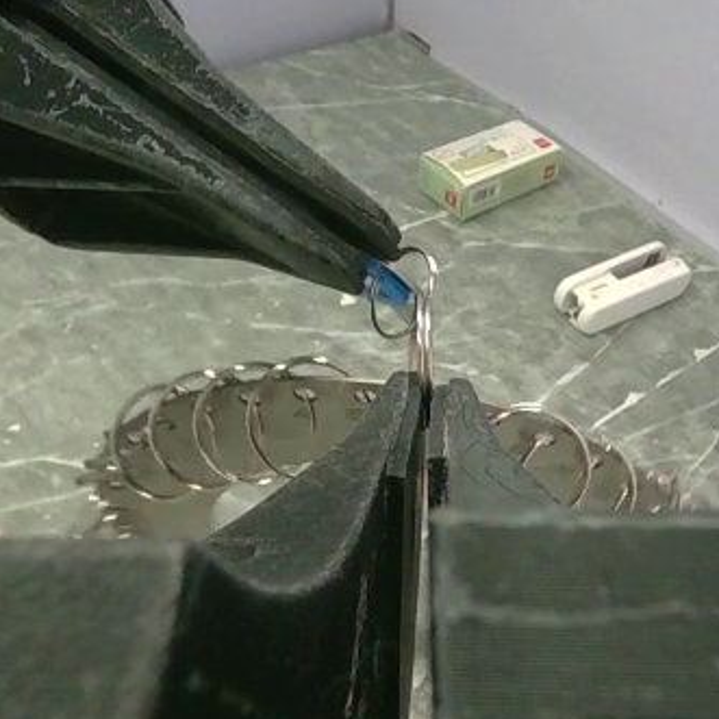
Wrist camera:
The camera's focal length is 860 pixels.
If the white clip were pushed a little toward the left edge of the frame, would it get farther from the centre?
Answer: no
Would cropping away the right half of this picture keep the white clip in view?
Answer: no
